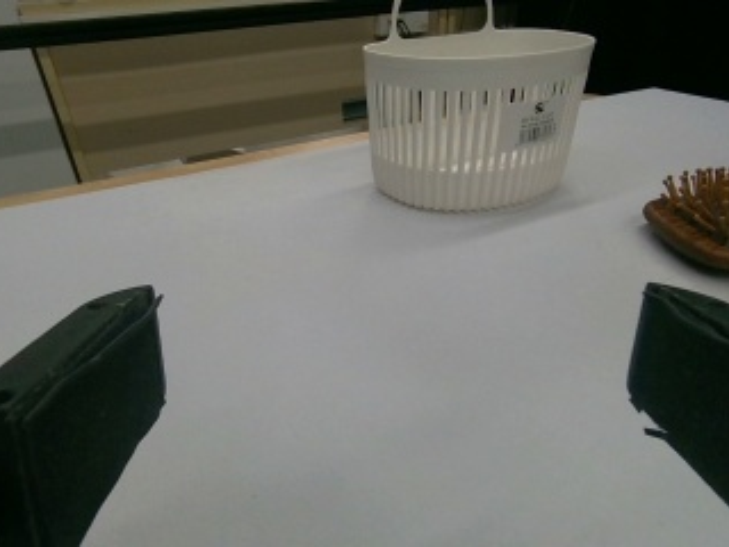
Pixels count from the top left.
Question: Find the depth of pixel <522, 94>. I need it in centimeters.
Answer: I'd say 30 centimetres.

Question: What's the camera depth reading for pixel <89, 167>, in centimeters?
Answer: 132 centimetres or so.

Question: So how far away from us is pixel <354, 379> in this picture, in centimeters?
Answer: 21 centimetres.

Question: Find the depth of pixel <226, 115>. I need it in centimeters.
Answer: I'd estimate 143 centimetres.

Question: Tell me if pixel <74, 181> is nearer to the camera than 86 centimetres. True or false?
Answer: false

Question: closest to cam between pixel <96, 162> and pixel <274, 190>?
Answer: pixel <274, 190>

Question: Please compute the straight-line distance between pixel <226, 115> and pixel <96, 162>. I need it in centimeters.
Answer: 38 centimetres

